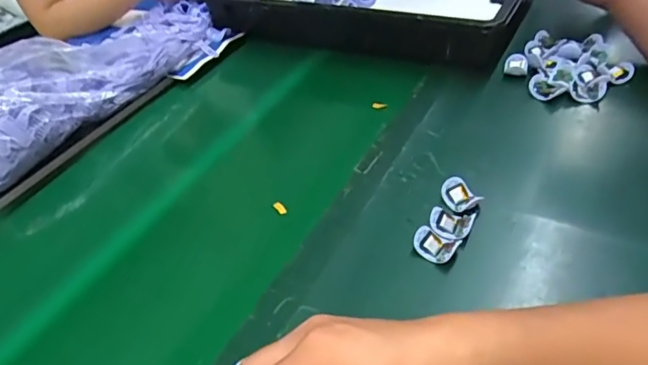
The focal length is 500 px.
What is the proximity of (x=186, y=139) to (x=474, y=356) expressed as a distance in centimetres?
120.0

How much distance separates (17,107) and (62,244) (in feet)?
0.646

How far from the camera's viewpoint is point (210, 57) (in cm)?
84.8

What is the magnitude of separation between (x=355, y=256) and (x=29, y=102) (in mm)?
498

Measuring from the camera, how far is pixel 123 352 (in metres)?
0.489

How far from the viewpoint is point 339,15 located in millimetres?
769

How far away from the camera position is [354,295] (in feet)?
1.561

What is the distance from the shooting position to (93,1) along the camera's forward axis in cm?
98.6

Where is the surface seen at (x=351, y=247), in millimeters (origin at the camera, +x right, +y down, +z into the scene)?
(28, 65, 499)

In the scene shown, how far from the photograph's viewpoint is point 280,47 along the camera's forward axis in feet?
2.995

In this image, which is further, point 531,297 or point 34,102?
point 34,102

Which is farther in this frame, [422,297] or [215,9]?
[215,9]

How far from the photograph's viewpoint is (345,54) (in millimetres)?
857

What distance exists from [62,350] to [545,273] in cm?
46.3

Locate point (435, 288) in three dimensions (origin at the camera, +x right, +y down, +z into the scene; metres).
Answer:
(0.106, 0.100, 0.469)

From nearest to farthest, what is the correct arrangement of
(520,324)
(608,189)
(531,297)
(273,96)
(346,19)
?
(520,324) → (531,297) → (608,189) → (346,19) → (273,96)

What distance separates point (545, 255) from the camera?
471mm

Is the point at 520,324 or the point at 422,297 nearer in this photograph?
the point at 520,324

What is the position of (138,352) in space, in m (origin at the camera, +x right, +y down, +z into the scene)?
(-0.184, 0.169, 0.491)

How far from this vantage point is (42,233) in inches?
27.12

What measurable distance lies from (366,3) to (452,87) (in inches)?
12.96

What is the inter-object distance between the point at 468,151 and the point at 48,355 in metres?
0.505

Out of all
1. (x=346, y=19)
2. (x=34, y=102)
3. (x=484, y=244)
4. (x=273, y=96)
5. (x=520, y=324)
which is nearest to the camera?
(x=520, y=324)
